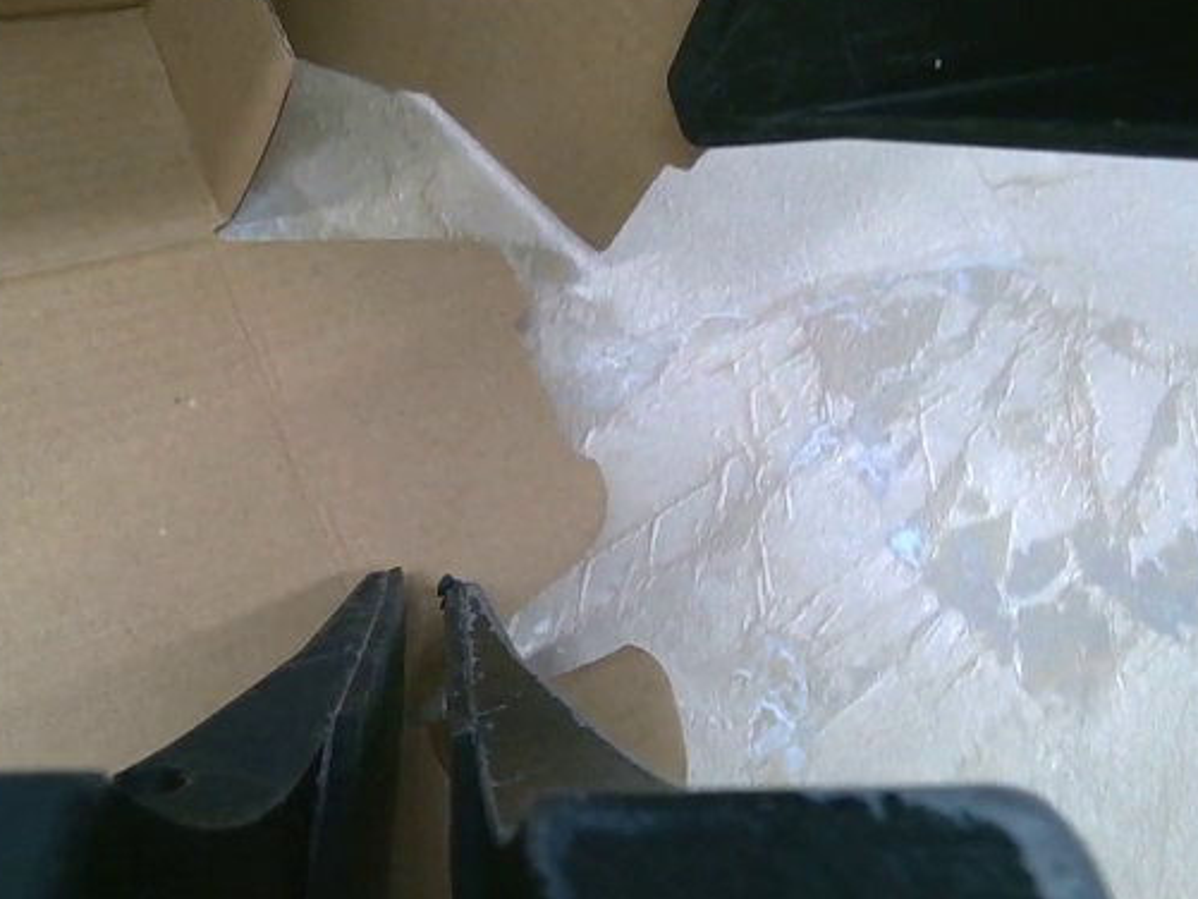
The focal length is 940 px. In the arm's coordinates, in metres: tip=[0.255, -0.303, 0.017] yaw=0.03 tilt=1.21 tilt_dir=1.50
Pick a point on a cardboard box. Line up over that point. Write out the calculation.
Cardboard box: at (49, 453)
Going straight down, the gripper lands at: (418, 610)
Offset right in the image ≈ -0.058 m
Offset up in the image ≈ 0.021 m
Image right, in the arm's axes = (cos(yaw), sin(yaw)) = (cos(0.03), sin(0.03)) = (1.000, 0.030)
Image up, in the arm's axes = (-sin(yaw), cos(yaw)) = (-0.030, 1.000)
Move = offset right × image right + offset up × image up = -0.058 × (1.000, 0.030) + 0.021 × (-0.030, 1.000) = (-0.059, 0.019) m
Goal = tip + move = (0.255, -0.303) + (-0.059, 0.019) = (0.196, -0.284) m
Length of the move = √((-0.059)² + 0.019²) = 0.062 m
Lined up already (within 0.02 m)? 0.062 ≥ 0.02, so no
